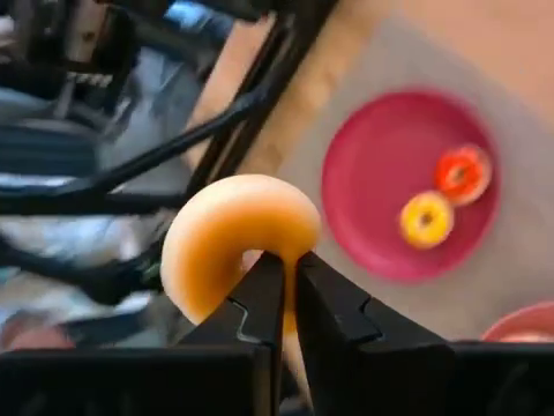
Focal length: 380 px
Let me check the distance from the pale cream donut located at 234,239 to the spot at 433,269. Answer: About 33.3 cm
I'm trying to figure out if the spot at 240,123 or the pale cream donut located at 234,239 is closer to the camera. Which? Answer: The pale cream donut located at 234,239
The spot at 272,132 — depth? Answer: About 56.9 cm
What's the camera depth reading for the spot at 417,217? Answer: About 37.6 cm
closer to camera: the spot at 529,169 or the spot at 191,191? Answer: The spot at 529,169
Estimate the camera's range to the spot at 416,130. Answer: About 39.9 cm
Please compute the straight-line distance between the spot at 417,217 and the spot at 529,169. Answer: About 10.1 cm
